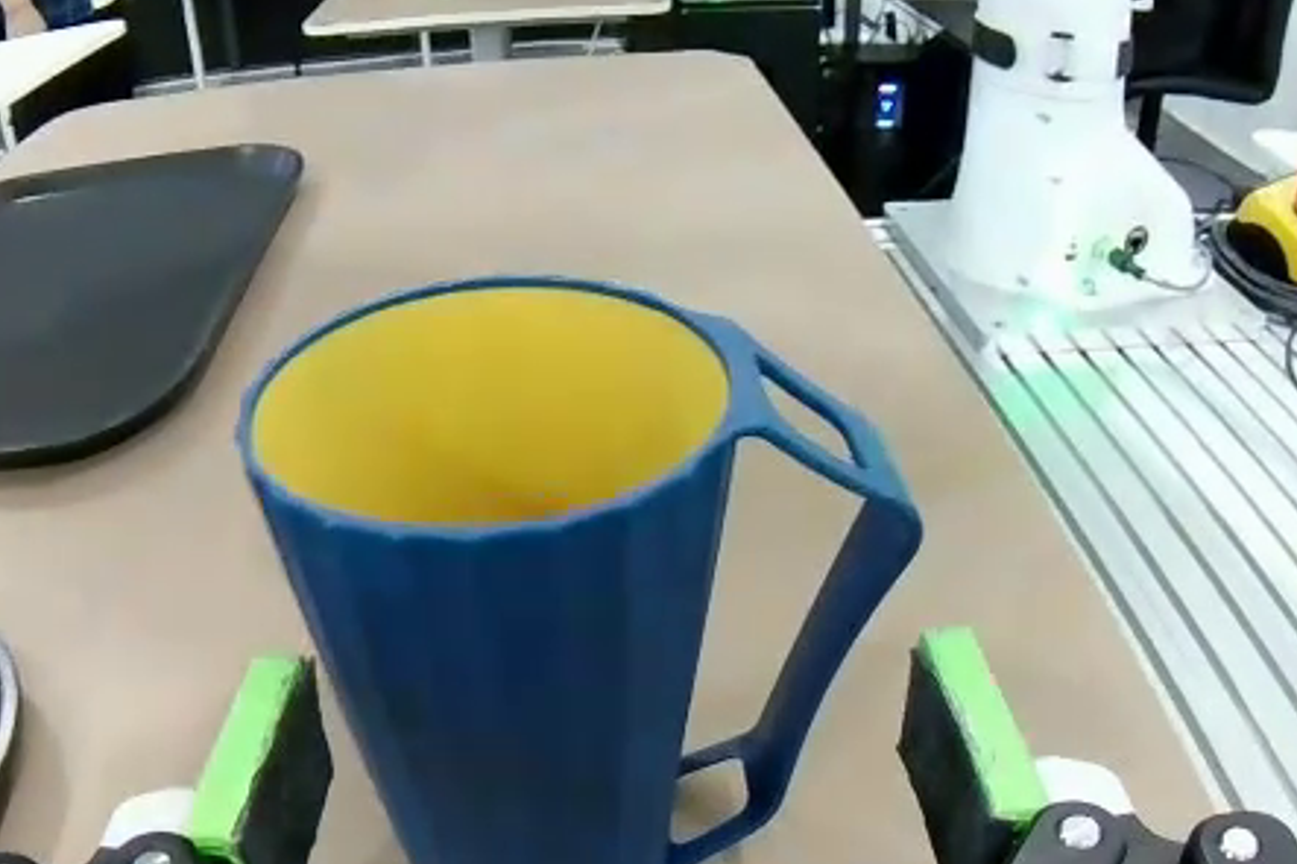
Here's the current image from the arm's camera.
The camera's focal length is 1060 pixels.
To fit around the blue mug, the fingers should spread 3.7 inches.
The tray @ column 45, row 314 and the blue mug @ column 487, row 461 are 14.6 inches apart.
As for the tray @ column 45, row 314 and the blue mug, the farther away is the tray.
